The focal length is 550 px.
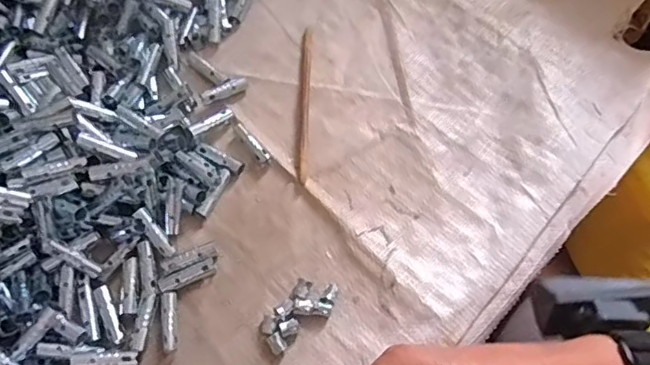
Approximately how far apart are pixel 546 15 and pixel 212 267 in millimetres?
351

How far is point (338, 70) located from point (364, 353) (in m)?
0.228

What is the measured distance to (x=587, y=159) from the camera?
0.411 m

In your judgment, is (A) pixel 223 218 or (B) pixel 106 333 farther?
(A) pixel 223 218

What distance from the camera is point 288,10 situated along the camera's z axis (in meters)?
0.482

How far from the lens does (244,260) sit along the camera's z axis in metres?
0.392

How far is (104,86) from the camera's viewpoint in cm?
42.3

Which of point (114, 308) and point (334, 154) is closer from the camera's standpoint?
point (114, 308)

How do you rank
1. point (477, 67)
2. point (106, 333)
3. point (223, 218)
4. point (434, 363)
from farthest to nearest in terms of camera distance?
point (477, 67) → point (223, 218) → point (106, 333) → point (434, 363)

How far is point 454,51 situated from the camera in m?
0.457

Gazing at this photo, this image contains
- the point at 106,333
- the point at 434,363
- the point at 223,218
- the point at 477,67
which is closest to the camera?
the point at 434,363

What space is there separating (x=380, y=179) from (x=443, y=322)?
11.8 cm

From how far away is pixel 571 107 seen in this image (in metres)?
0.426

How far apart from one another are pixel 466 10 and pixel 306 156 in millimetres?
192

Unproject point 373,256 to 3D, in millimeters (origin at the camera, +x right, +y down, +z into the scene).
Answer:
(34, 52, 385)

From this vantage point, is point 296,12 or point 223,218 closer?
point 223,218

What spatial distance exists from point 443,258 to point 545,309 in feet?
0.285

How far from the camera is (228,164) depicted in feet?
1.356

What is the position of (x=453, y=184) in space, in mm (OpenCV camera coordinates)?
(97, 2, 412)

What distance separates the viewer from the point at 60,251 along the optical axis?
0.364 meters

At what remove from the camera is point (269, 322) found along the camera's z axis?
0.364 m

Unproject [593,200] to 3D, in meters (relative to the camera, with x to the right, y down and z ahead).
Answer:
(0.203, 0.014, 0.408)

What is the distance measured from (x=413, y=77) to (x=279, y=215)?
0.159m
